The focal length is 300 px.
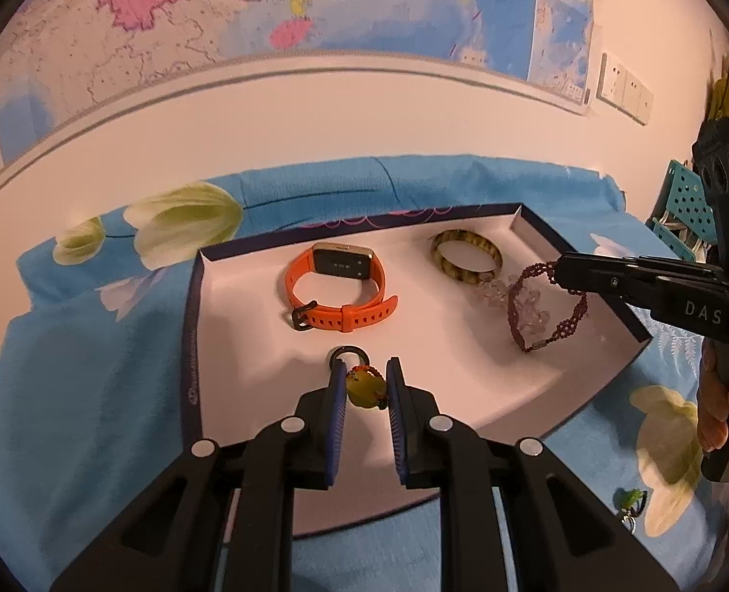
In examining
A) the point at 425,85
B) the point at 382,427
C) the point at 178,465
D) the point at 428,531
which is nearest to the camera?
the point at 178,465

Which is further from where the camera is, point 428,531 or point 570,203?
point 570,203

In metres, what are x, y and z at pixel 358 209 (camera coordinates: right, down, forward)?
(-0.005, -0.085, 0.284)

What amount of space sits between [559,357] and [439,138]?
0.25m

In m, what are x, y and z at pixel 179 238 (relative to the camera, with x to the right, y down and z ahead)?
(-0.179, -0.055, 0.242)

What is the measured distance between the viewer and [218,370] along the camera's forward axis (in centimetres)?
15.5

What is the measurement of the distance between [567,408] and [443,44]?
33.2cm

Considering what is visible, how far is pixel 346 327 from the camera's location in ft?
0.58

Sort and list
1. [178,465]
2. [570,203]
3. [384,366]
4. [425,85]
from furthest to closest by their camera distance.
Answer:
1. [570,203]
2. [425,85]
3. [384,366]
4. [178,465]

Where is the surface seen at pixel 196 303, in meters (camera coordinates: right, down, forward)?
(-0.105, 0.005, 0.165)

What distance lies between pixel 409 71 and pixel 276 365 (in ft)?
0.93

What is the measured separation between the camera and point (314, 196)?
0.27 m

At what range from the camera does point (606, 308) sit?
0.18 metres

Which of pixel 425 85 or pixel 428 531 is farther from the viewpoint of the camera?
pixel 425 85

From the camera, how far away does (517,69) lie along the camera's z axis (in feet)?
0.79

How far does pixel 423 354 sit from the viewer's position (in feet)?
0.56

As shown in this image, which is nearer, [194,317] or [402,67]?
[194,317]

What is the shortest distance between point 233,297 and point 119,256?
0.17 m

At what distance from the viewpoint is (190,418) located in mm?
111

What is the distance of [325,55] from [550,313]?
0.947ft

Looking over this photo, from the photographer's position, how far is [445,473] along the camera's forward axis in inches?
2.50

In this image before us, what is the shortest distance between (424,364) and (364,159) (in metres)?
0.21

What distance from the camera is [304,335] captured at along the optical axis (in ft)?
0.58
